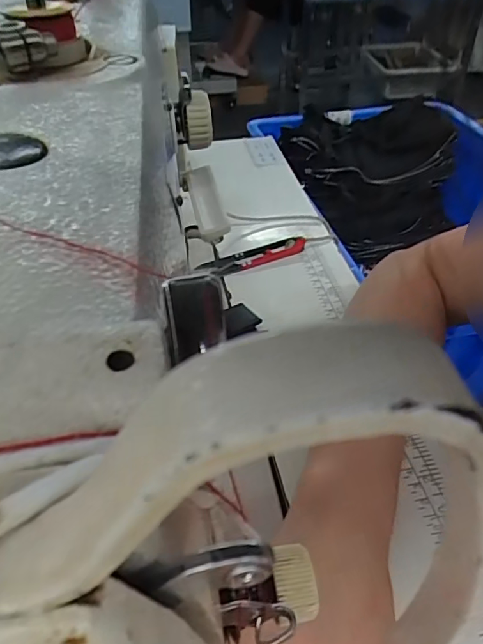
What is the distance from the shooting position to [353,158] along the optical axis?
76.5cm

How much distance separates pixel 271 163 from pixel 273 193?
1.45 inches

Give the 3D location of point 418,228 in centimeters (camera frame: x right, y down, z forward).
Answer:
(29.9, -15.8, 84.8)

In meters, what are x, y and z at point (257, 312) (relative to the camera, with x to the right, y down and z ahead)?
(0.013, -0.008, 0.399)

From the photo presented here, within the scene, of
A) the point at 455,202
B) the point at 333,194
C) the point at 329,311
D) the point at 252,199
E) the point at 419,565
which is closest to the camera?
the point at 419,565

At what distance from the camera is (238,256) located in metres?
0.459

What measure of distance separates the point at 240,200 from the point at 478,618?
1.616ft

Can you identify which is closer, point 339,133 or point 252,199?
point 252,199

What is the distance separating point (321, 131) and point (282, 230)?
15.44 inches

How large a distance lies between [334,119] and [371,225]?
204 millimetres

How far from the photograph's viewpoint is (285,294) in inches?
16.54

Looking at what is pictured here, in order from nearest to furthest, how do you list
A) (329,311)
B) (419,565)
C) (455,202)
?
(419,565) < (329,311) < (455,202)

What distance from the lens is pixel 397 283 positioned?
1.108 ft

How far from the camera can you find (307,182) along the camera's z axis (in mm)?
745

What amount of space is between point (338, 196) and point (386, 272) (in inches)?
17.23

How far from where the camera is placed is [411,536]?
10.74 inches

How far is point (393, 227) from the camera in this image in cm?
83.7

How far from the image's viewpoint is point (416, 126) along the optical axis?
2.688 feet

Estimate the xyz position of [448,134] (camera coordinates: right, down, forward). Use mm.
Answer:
(335, -304, 811)

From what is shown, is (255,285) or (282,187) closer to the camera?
(255,285)

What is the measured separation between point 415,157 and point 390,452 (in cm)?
66.1

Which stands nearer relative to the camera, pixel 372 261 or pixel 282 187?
pixel 282 187

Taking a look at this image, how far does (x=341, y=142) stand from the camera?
30.53 inches
